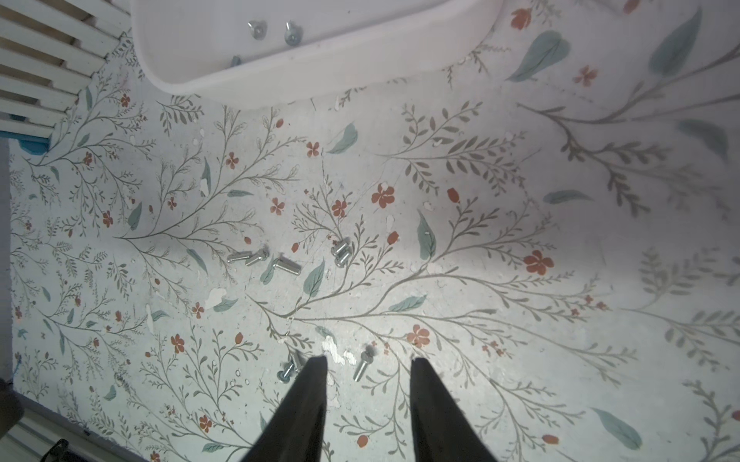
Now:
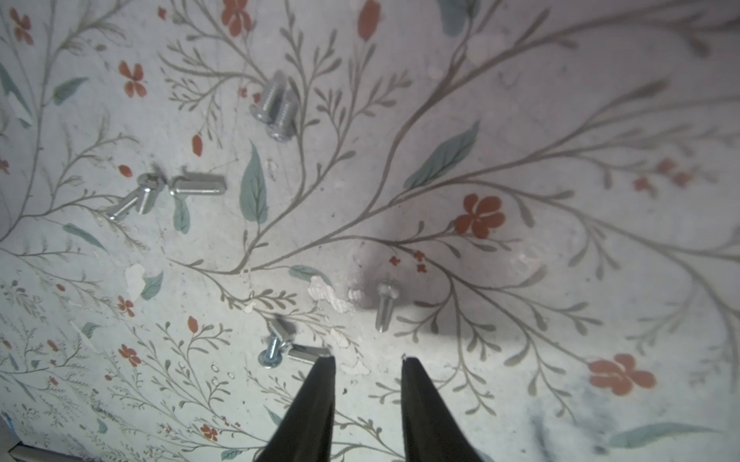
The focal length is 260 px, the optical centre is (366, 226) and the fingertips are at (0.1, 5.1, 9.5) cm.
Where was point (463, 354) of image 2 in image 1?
[395, 411]
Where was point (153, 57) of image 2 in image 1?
[292, 203]
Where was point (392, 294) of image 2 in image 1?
[368, 361]
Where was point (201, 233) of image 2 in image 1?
[274, 288]
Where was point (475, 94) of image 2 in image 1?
[427, 283]
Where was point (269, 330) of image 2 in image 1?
[289, 358]
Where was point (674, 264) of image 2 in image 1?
[496, 391]
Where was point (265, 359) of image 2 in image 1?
[279, 377]
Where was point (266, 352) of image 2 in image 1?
[282, 372]
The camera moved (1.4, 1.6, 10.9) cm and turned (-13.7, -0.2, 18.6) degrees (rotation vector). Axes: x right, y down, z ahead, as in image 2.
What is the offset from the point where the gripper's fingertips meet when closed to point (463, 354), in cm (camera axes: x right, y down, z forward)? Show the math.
Match in image 1: (395, 411)
Lens distortion: small, but non-square pixels can throw off triangulation
Estimated depth: about 11.1 cm
Right of the camera: about 4.2 cm
Down from the camera: about 5.1 cm
From the fingertips = (right, down, depth) - fingertips = (4.2, 5.1, 11.1) - (0.1, 5.1, 9.5) = (4.1, 0.0, 1.6) cm
Would the fingertips close on that exact spot? maybe
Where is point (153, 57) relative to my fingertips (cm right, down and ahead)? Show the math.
Match in image 1: (292, 203)
Lens distortion: small
Corrected for the turn = (292, 203) rotated by (13.7, 0.2, -18.6) degrees = (276, 165)
Parallax in x = 276 - 153 = 123 px
Pixels from centre = 276 - 366 = -90 px
Depth = (focal length * move right - pixels from centre * move ahead) / parallax = (260 * 1.4 - (-90) * 10.9) / 123 = (364 - (-981)) / 123 = 1345 / 123 = 10.9 cm
Right of the camera: about -9.0 cm
Down from the camera: about -6.6 cm
From the fingertips = (right, down, depth) - fingertips = (-9.0, -6.6, 10.9) - (0.1, 5.1, 9.5) = (-9.1, -11.7, 1.4) cm
Would the fingertips close on that exact spot? no
